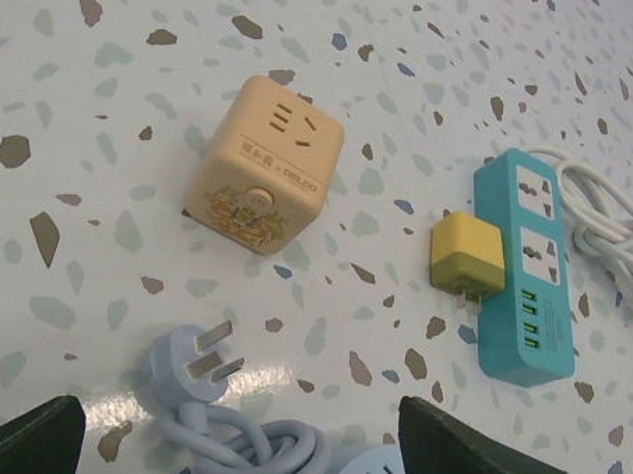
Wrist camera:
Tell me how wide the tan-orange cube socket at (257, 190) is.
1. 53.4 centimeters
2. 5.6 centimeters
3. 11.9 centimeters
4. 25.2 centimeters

2

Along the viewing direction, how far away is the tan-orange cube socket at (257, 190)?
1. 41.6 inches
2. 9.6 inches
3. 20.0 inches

2

